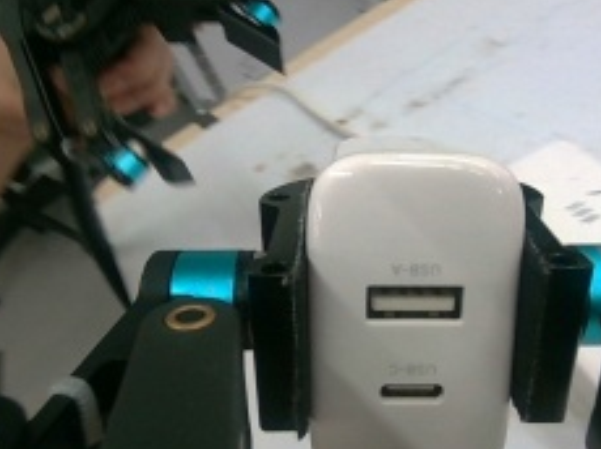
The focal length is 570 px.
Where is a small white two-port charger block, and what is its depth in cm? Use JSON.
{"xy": [414, 204], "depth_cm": 8.7}
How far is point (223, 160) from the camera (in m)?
0.531
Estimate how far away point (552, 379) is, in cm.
9.0
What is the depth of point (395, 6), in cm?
64.1
